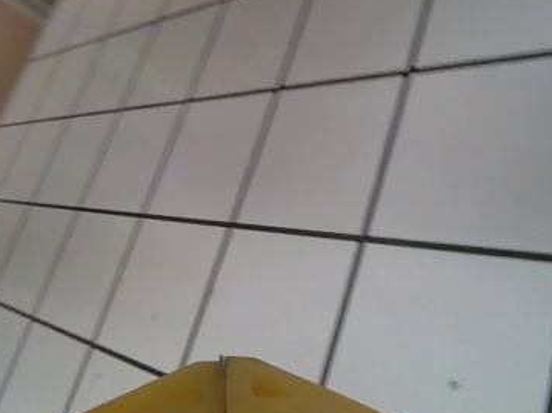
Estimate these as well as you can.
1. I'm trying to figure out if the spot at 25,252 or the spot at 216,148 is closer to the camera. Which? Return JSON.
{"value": "spot at 216,148"}
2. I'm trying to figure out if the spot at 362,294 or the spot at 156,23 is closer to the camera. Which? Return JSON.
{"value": "spot at 362,294"}
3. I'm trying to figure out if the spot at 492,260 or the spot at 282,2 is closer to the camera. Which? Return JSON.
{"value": "spot at 492,260"}
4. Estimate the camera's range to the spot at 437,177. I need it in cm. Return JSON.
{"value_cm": 30.7}
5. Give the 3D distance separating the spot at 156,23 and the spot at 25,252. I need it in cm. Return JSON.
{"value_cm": 25.4}
